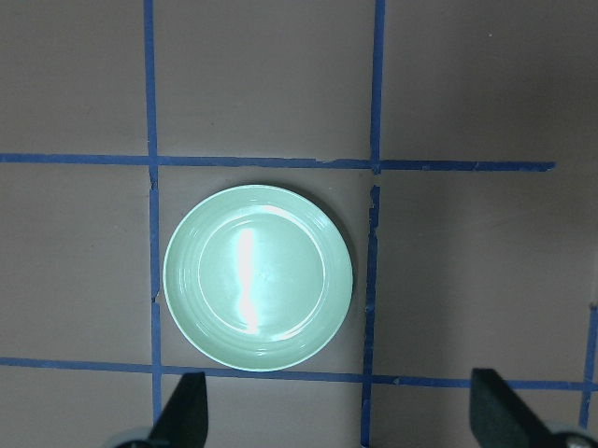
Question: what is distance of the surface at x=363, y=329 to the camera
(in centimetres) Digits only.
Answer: 48.6

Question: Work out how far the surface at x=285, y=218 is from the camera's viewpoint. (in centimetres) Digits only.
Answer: 47.1

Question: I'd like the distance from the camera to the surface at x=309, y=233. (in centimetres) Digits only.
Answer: 47.0

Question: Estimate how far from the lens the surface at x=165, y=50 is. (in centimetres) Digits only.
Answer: 45.9

